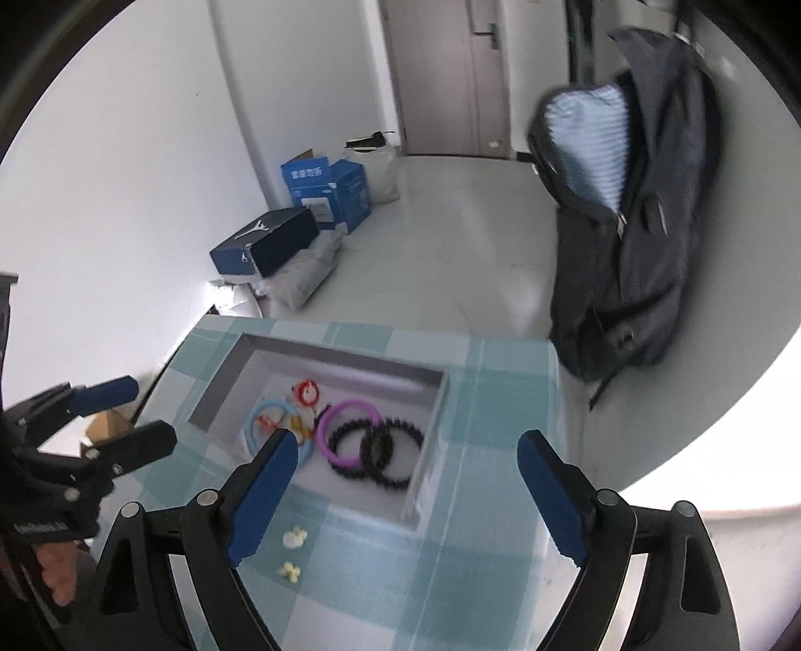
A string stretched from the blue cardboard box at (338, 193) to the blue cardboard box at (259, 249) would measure 47.6 centimeters.
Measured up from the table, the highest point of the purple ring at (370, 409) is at 1.9 centimeters.
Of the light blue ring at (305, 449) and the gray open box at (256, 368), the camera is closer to the light blue ring.
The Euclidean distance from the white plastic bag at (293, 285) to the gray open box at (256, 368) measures 76.0 centimeters.
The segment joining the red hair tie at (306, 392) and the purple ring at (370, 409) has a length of 6.2 centimeters.
